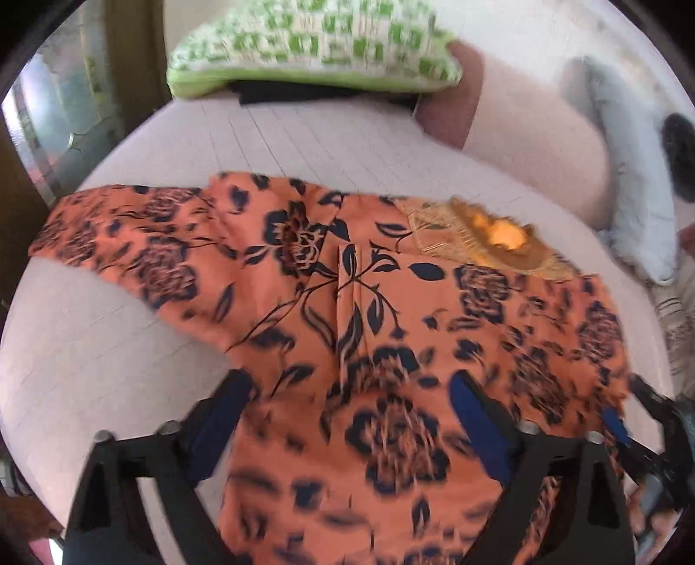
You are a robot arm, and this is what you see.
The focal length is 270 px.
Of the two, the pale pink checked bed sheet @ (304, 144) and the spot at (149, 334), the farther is the pale pink checked bed sheet @ (304, 144).
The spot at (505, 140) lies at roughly 386 mm from the camera.
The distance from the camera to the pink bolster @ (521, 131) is 362 mm.
